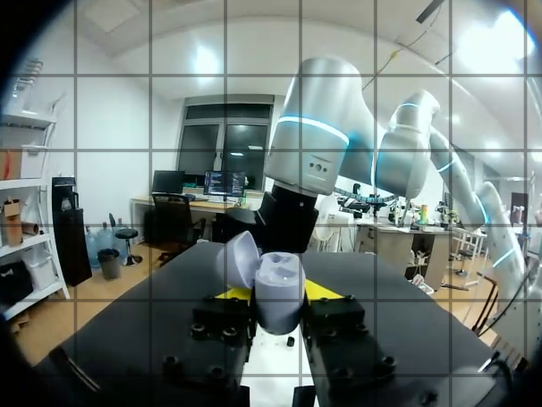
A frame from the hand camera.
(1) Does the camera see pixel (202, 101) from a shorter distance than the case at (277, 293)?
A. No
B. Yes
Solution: A
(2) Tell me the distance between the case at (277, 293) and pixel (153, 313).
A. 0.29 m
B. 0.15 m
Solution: A
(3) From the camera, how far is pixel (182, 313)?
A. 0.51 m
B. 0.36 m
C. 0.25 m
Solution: C
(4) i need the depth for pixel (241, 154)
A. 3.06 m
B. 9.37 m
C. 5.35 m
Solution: A
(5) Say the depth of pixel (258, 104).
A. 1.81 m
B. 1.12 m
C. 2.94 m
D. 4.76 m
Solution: C
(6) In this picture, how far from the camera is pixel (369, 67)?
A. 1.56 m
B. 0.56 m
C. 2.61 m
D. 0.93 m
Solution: A
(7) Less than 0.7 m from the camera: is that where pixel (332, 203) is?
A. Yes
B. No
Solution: B
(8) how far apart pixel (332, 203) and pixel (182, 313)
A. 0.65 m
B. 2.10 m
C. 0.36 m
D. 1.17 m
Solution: D
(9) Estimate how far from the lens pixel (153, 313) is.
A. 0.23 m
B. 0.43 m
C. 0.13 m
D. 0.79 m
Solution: A
